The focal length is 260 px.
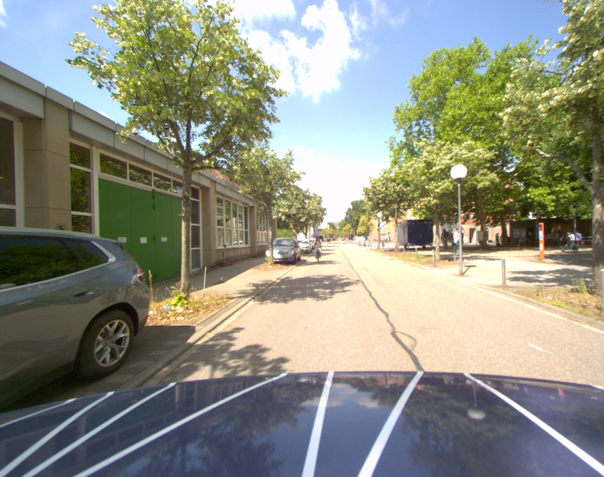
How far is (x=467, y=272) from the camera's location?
10.3m

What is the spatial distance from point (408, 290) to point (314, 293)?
2.82m

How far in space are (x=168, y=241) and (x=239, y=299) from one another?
5.57m

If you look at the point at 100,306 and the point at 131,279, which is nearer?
the point at 100,306

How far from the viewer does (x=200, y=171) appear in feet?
23.6

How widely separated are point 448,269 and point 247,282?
889cm

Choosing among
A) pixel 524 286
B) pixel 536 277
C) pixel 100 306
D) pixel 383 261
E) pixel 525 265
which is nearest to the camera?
pixel 100 306

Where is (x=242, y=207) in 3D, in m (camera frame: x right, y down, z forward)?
(-4.26, -2.27, 20.17)

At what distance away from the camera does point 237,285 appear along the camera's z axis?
32.8ft

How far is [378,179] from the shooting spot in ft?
72.2

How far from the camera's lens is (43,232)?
633 cm

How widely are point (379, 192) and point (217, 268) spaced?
14.0m

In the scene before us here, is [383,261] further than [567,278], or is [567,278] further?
[383,261]

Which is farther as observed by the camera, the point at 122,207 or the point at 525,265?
the point at 525,265

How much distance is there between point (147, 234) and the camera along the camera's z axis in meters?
10.1

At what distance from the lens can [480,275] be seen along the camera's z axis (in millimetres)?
9387

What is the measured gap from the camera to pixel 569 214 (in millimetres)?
18888

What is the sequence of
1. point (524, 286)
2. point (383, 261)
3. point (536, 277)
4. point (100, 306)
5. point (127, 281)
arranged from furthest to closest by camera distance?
point (383, 261) > point (536, 277) > point (524, 286) > point (127, 281) > point (100, 306)

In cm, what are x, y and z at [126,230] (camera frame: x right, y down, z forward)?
(-557, -25, 926)

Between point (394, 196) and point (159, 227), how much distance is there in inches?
630

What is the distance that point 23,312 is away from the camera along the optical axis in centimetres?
253

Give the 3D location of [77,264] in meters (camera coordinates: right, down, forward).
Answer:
(-2.47, 0.30, 3.26)

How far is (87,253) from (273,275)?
8774mm
